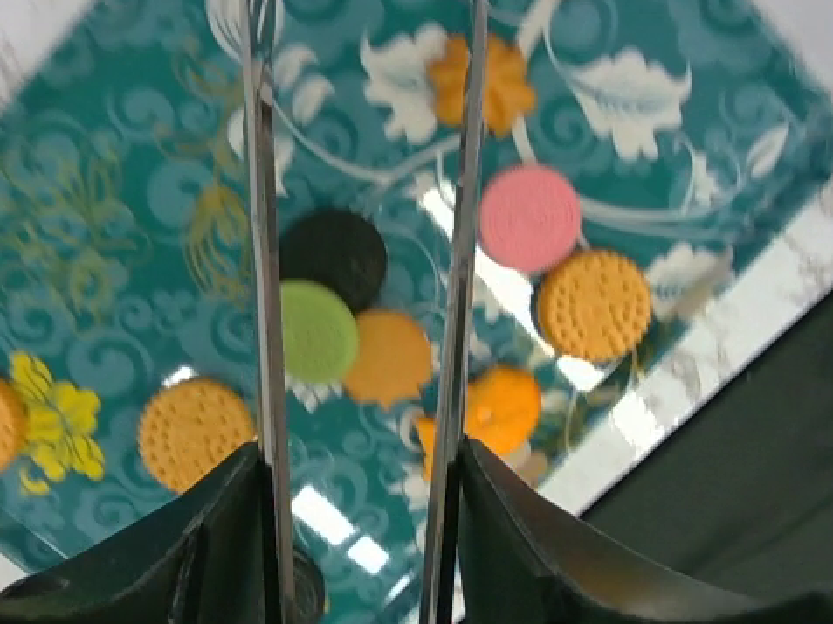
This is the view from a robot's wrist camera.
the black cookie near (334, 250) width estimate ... 4.3 cm
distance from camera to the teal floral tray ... 28.4 cm
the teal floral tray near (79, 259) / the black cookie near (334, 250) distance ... 10.7 cm
